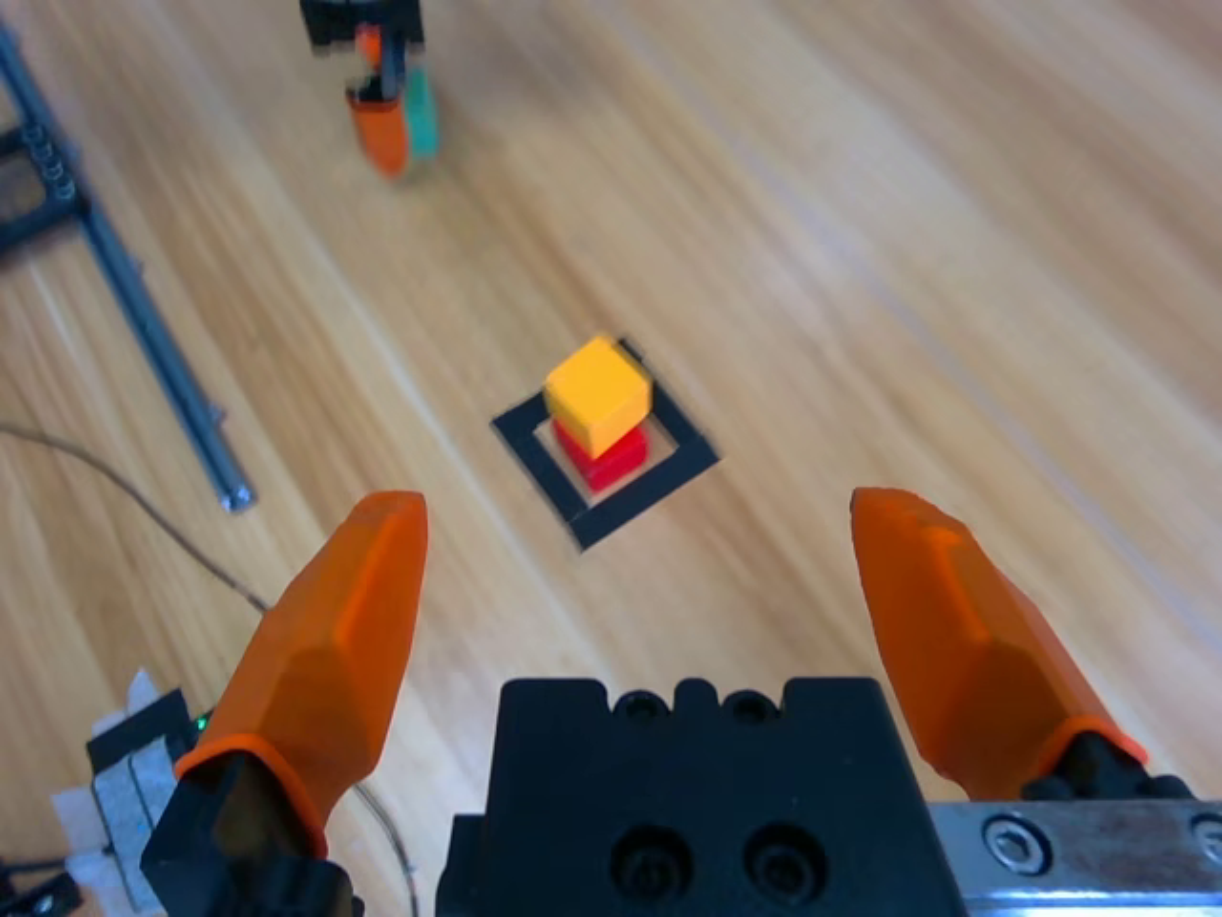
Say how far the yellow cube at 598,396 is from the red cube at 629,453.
approx 5.8 centimetres

